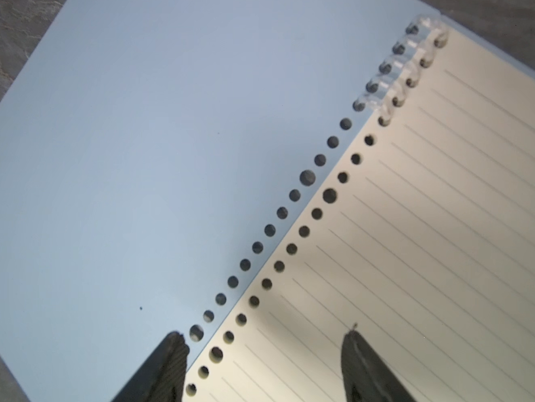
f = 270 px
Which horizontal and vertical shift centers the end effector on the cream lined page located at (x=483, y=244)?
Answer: Aiming the tool tip at the cream lined page located at (x=483, y=244) without moving forward requires 91 mm right and 19 mm up.
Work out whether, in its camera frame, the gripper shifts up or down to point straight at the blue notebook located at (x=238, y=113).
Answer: For the jaws to point directly at the blue notebook located at (x=238, y=113), the camera frame direction is up.
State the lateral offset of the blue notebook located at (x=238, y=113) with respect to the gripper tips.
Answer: To be in line with the blue notebook located at (x=238, y=113), the fingertips should slide 14 mm left.
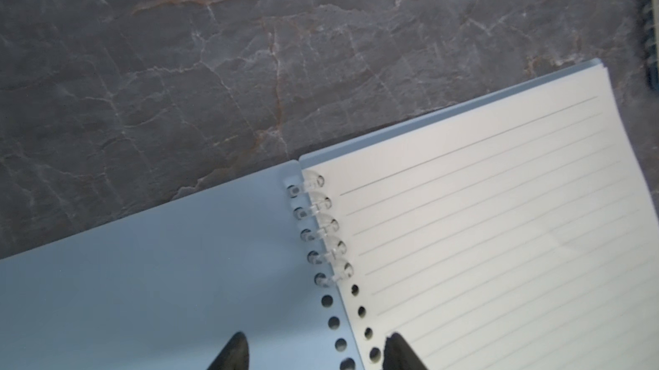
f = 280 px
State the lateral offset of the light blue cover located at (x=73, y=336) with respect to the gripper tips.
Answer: To be in line with the light blue cover located at (x=73, y=336), the fingertips should slide 97 mm left.
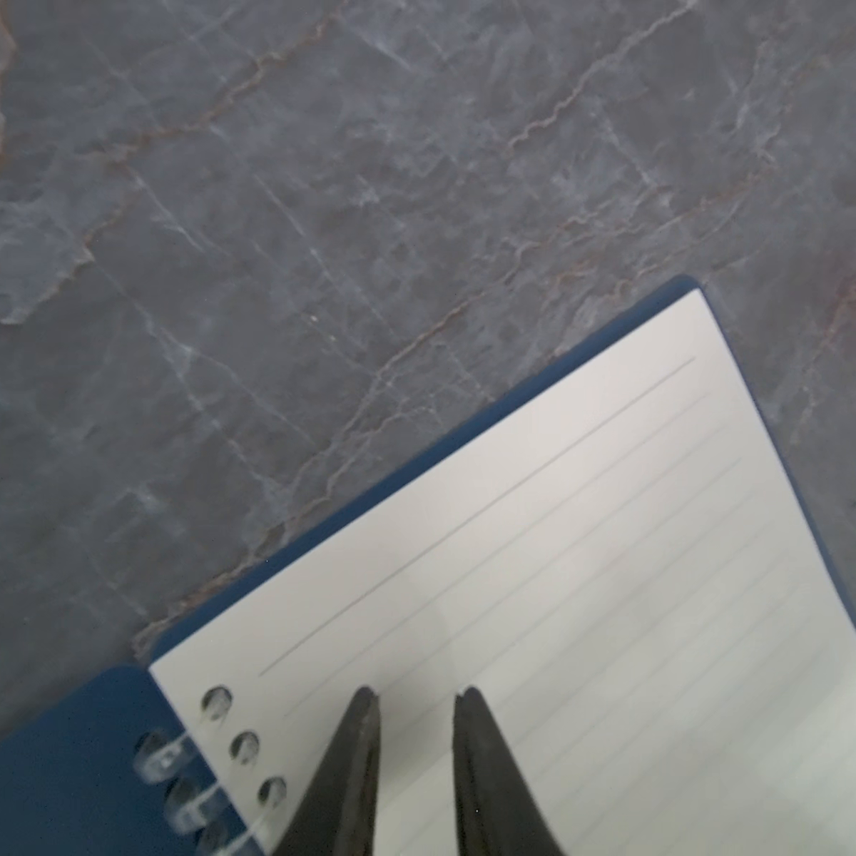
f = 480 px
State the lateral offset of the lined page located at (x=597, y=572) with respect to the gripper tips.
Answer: To be in line with the lined page located at (x=597, y=572), the fingertips should slide 42 mm right.
